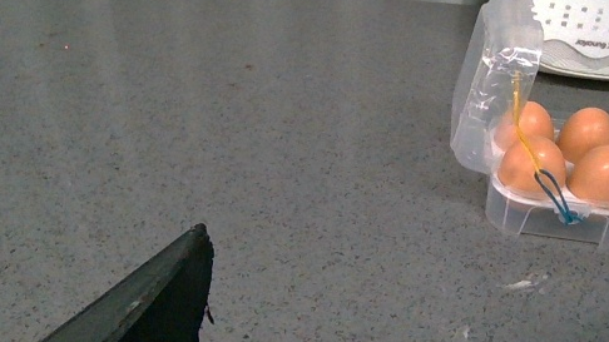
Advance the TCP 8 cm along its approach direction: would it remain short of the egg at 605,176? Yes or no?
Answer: Yes.
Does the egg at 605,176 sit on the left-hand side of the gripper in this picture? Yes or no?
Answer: No.
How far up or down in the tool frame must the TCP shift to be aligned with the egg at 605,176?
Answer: Down by 10.3 cm.
